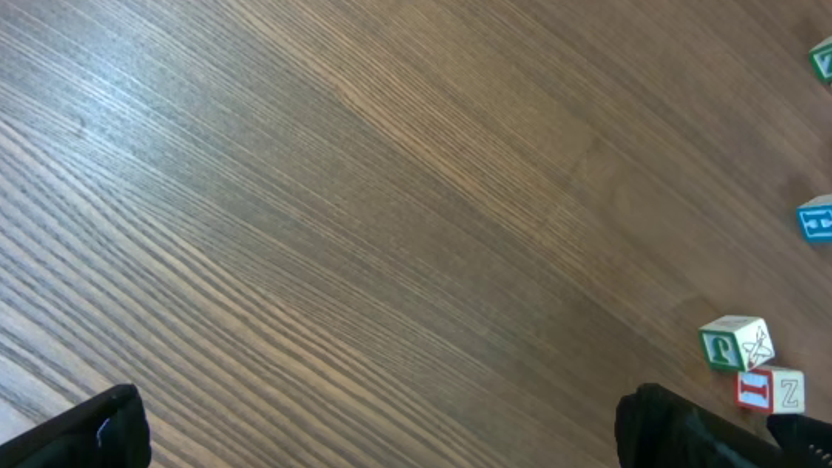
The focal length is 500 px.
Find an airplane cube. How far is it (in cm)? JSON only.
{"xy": [737, 343], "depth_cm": 34.3}
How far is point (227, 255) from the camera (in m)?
0.281
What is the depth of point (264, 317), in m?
0.284
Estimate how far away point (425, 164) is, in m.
0.321
